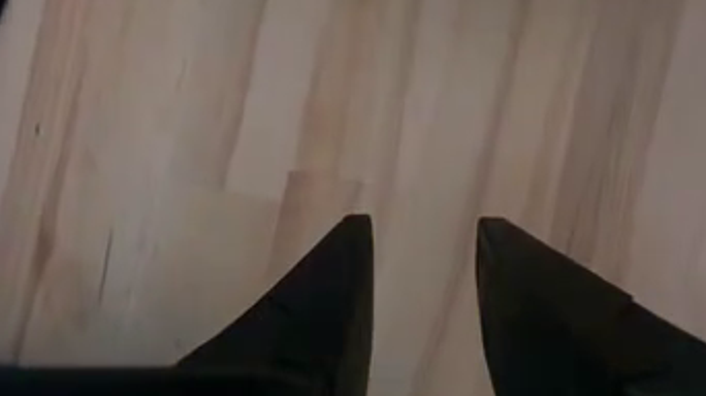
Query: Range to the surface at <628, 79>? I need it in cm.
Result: 21
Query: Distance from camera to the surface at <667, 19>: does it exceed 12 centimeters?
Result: yep
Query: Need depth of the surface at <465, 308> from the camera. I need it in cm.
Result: 22
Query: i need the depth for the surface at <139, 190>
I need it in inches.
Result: 10
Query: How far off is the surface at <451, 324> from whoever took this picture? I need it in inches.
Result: 9
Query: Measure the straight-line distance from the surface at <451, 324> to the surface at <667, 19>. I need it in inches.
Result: 5
